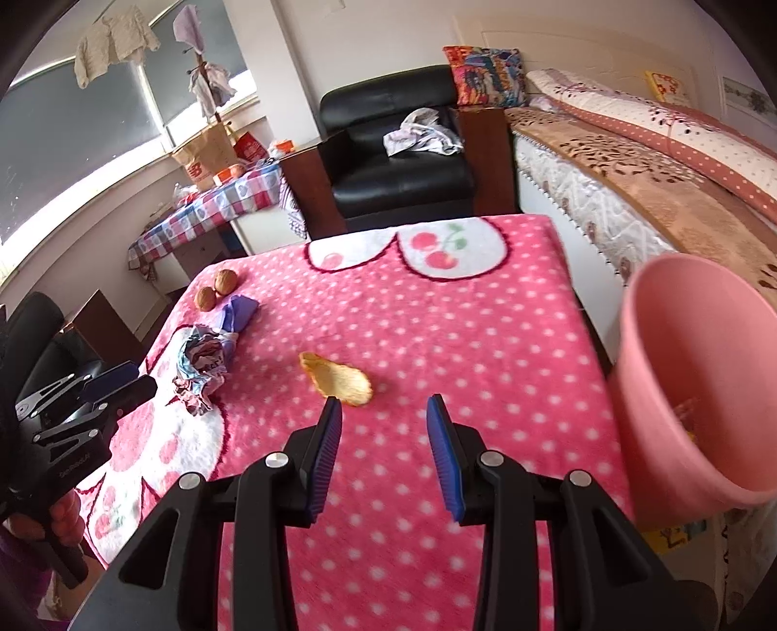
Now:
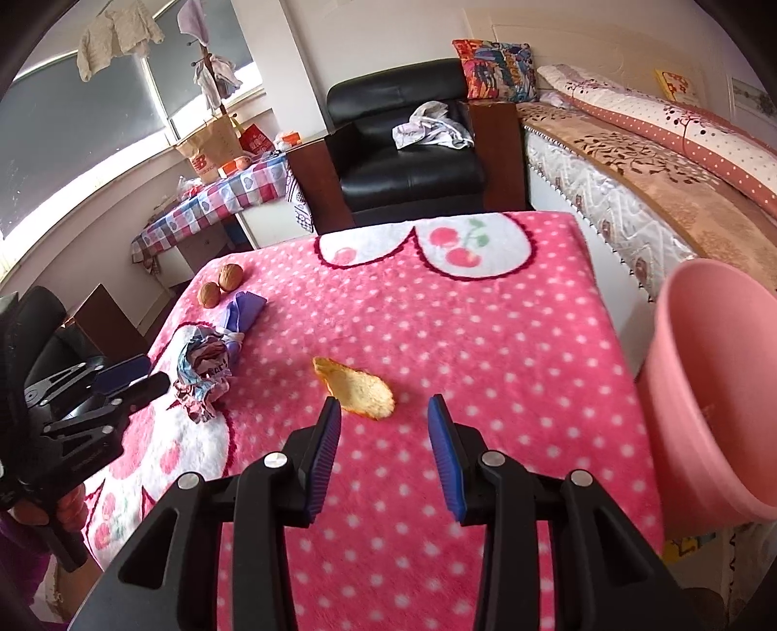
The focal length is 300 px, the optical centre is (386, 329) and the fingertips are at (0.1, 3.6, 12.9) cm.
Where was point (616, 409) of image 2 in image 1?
[581, 396]
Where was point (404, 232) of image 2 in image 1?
[387, 237]
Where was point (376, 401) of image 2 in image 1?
[355, 390]
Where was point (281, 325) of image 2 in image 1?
[273, 325]
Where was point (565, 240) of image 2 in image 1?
[539, 241]
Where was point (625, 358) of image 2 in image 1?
[592, 349]
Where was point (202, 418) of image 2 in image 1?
[199, 411]
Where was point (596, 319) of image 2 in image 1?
[564, 313]
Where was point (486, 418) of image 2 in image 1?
[456, 405]
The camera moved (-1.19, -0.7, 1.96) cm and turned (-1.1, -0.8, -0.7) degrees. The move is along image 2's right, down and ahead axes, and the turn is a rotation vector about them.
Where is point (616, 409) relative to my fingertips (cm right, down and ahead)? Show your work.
Same point in image 1: (581, 396)
Lens distortion: too large to triangulate
Depth ≈ 12.9 cm
Right of the camera ≈ 13.2 cm
Down from the camera ≈ 4.6 cm
From the fingertips = (right, down, depth) - fingertips = (13.2, 4.6, 12.9) - (0.1, 3.6, 12.9) = (13.1, 1.0, 0.0) cm
Between the fingers? no
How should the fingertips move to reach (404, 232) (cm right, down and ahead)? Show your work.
Same point in image 1: (387, 237)
Lens distortion: small
Without the rotation = (387, 237) rotated by (1.1, 0.8, 0.7) degrees = (392, 231)
Disparity in x = 392 - 404 = -12 px
Pixels from centre = 392 - 386 = 6 px
Depth = (focal length * move right - pixels from centre * move ahead) / disparity = (300 * (-1.19) - 6 * 1.96) / (-12) = (-357 - 11.76) / (-12) = -368.76 / (-12) = 30.7 cm
Right of the camera ≈ 1.9 cm
Down from the camera ≈ -10.4 cm
From the fingertips = (right, down, depth) - fingertips = (1.9, -10.4, 30.7) - (0.1, 3.6, 12.9) = (1.8, -14.0, 17.8) cm
Between the fingers? no
